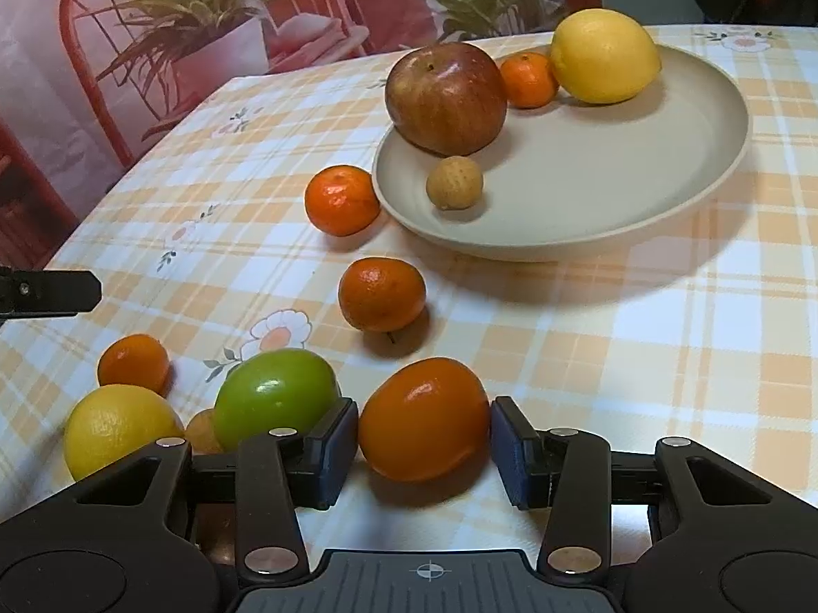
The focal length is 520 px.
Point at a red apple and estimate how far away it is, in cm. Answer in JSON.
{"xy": [445, 92], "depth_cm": 24.5}
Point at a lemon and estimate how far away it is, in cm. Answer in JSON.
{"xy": [603, 54], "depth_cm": 24.0}
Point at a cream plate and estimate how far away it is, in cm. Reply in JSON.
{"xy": [579, 181], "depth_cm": 23.9}
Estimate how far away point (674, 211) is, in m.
0.169
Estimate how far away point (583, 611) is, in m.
0.047
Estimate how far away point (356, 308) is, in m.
0.203
